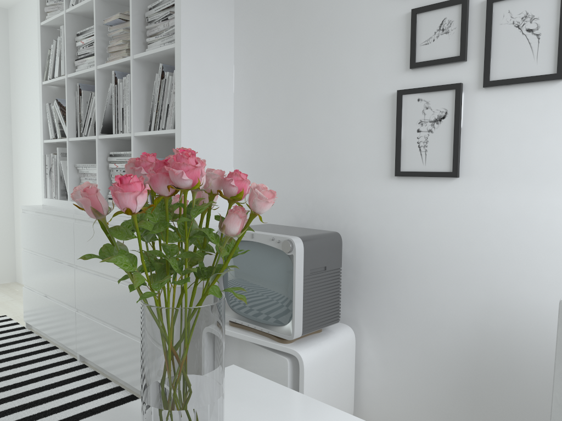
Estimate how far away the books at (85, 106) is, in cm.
299.8
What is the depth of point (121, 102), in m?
2.618
